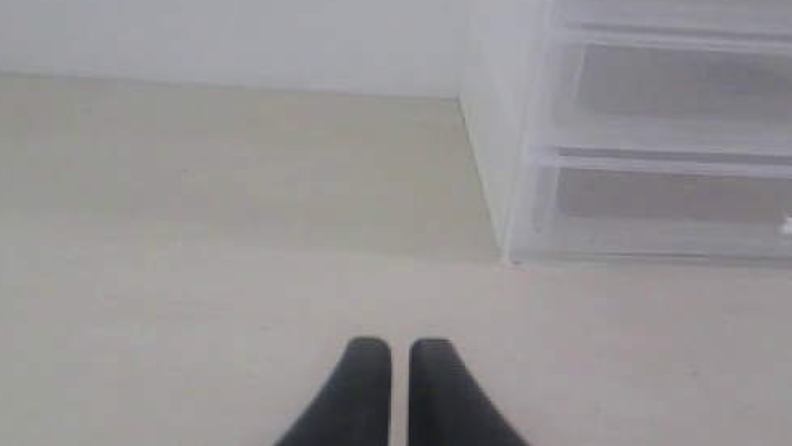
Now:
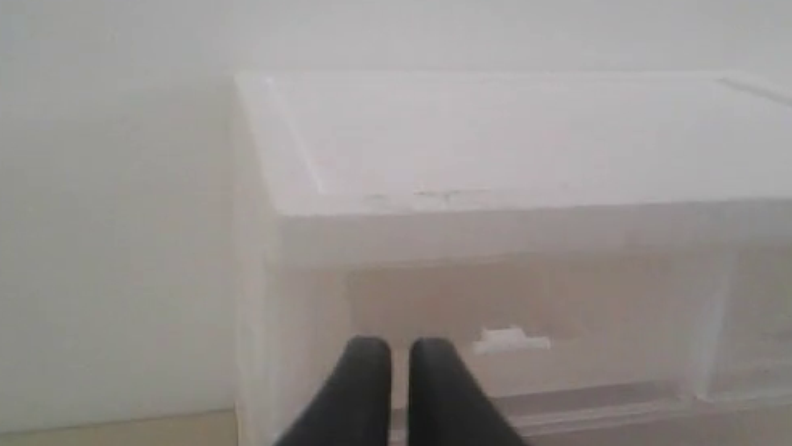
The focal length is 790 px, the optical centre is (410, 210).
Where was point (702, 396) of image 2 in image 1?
out of view
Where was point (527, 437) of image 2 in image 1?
[726, 59]
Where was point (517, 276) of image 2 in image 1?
out of view
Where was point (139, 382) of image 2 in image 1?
[391, 52]
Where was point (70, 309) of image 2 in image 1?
out of view
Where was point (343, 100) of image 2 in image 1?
out of view
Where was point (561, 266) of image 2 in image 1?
out of view
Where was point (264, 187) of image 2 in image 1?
out of view
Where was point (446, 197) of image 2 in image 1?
out of view
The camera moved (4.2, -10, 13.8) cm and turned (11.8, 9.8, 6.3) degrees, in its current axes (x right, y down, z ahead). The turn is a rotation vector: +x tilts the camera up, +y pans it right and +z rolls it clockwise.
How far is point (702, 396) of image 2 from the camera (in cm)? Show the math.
In image 1: out of view, so can't triangulate
Depth ~ 35.0 cm
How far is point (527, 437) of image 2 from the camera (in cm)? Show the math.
In image 1: (726, 59)
Lens distortion: small
With the camera's turn undone = (726, 59) rotated by (-11.8, -9.8, -6.3) degrees = (565, 203)
Disparity in y = 203 - 437 = -234 px
Pixels from centre = 203 - 210 = -7 px
Depth = (focal length * move down - pixels from centre * move ahead) / disparity = (790 * (-10) - (-7) * 13.8) / (-234) = (-7900 - (-96.6)) / (-234) = -7803.4 / (-234) = 33.3 cm
